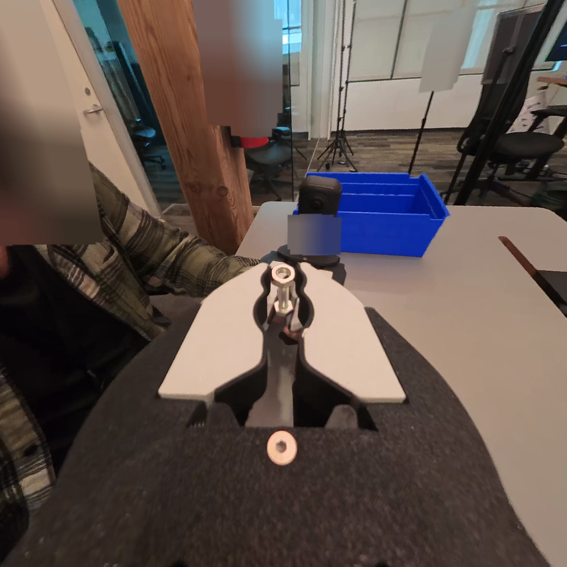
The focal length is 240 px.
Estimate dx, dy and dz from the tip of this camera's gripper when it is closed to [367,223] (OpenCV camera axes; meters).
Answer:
(0.161, -0.106, 0.315)

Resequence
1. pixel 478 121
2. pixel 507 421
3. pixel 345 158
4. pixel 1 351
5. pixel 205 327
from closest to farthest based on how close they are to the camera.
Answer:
pixel 205 327 < pixel 1 351 < pixel 507 421 < pixel 478 121 < pixel 345 158

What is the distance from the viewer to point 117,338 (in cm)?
38.1

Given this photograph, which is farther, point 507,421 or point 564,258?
point 564,258

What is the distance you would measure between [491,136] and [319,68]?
384.2cm

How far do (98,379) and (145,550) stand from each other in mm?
409

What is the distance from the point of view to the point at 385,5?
3.356 m

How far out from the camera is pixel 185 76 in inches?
22.78

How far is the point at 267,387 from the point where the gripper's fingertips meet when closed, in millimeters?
232

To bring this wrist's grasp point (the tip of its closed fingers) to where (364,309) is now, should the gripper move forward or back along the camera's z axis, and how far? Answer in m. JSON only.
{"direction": "back", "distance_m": 0.050}

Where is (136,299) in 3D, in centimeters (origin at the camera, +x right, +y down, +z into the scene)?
(-24.3, 2.6, 39.2)

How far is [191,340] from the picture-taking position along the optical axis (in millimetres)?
79

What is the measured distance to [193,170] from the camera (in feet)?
2.411

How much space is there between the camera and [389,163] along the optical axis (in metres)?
3.180

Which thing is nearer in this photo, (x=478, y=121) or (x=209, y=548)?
(x=209, y=548)

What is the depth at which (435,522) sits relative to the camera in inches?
1.57

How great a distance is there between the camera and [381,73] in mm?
3845

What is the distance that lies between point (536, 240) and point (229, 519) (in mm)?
751

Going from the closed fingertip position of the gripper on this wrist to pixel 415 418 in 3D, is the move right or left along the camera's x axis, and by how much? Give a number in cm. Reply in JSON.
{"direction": "right", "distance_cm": 3.2}

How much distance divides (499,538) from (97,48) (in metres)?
4.120

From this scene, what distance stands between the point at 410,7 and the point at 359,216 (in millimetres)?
5004

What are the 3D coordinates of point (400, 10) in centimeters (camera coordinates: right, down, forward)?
(164.9, -386.4, 336.7)

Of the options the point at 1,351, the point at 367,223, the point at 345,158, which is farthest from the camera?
the point at 345,158

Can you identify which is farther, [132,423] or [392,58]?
[392,58]

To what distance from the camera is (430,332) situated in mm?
368

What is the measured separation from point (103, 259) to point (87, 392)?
0.186 meters

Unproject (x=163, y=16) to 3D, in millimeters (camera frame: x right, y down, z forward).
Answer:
(-261, -578, 516)
